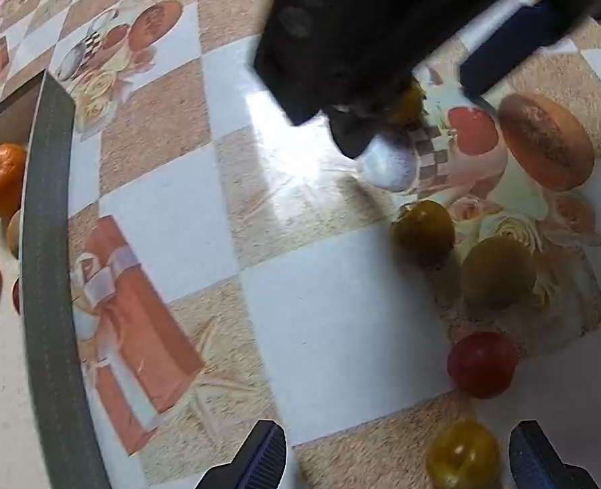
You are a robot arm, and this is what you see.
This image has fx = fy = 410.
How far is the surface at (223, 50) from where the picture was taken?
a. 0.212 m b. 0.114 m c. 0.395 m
a.
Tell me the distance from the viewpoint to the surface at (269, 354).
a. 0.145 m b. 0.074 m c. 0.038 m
a.
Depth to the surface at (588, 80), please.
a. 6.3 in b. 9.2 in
a.
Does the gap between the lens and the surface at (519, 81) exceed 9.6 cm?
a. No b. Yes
b.
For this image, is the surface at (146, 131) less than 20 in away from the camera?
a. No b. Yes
b.
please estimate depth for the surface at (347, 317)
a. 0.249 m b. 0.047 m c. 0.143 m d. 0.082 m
c.
